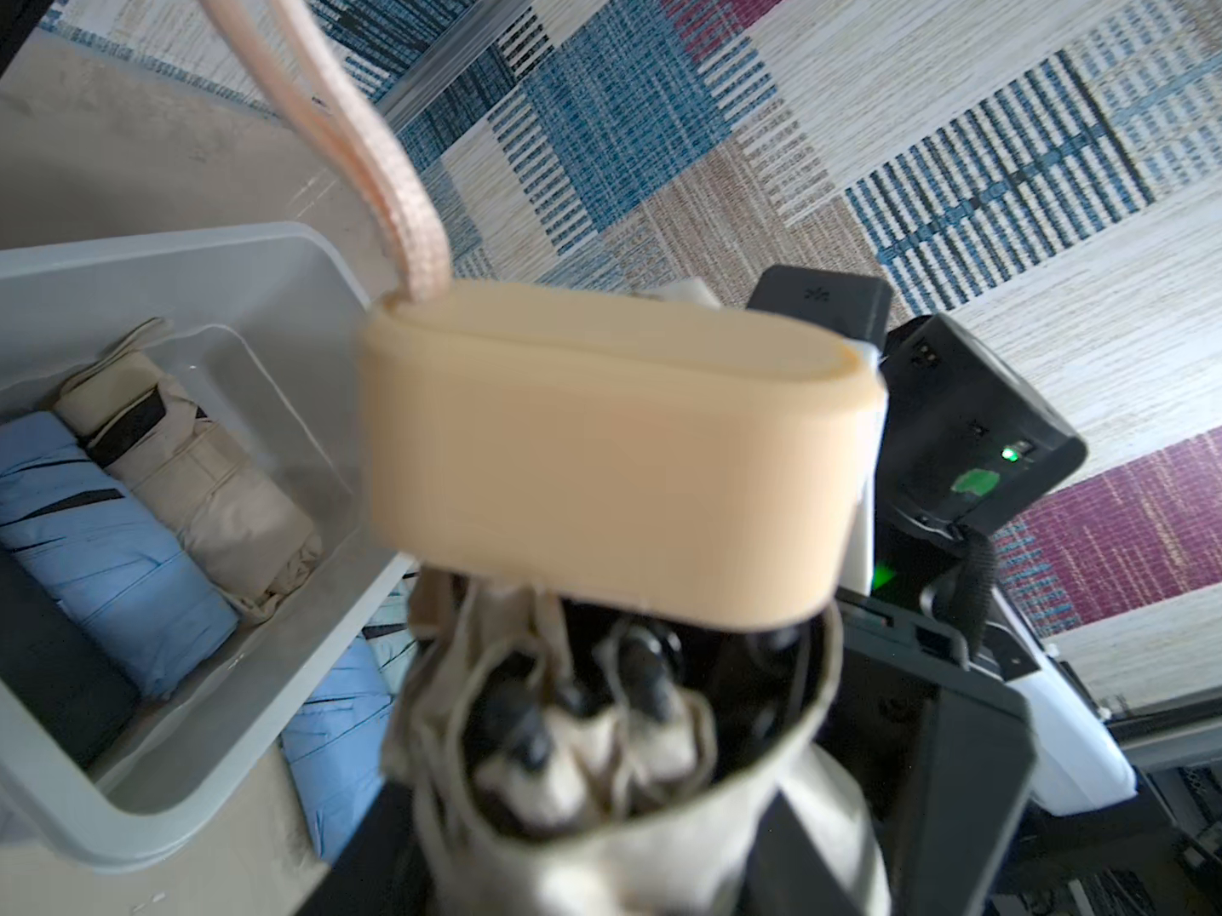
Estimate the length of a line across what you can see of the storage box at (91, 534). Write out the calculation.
True size: about 23.2 cm
Opposite edges: (59, 246), (130, 867)
Apparent size = sqrt((130 - 59)^2 + (867 - 246)^2) = 625 px
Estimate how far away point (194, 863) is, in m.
0.30
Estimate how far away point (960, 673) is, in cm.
14.4
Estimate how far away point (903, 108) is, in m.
0.57
